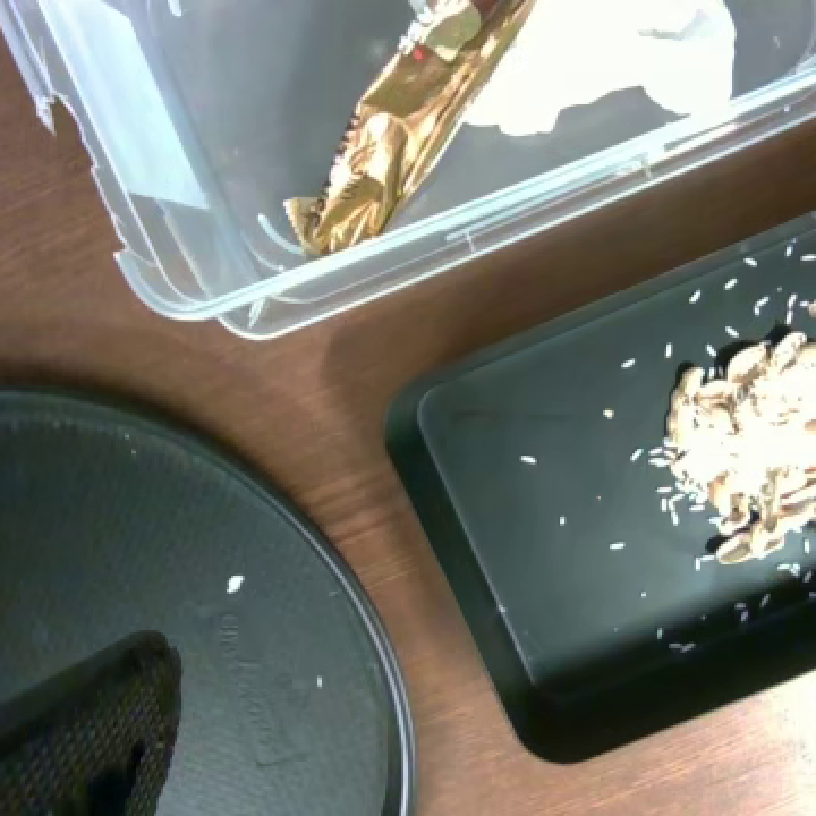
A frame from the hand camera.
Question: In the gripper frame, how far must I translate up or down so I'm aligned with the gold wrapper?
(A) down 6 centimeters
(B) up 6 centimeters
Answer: (B)

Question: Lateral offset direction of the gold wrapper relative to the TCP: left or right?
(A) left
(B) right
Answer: (A)

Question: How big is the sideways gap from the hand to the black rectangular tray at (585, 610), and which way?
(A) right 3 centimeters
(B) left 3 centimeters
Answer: (A)

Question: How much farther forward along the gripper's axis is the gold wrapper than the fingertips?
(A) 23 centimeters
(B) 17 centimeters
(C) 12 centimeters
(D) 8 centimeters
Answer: (A)

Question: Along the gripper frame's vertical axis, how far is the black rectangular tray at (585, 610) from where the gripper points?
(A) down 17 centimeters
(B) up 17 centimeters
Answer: (A)

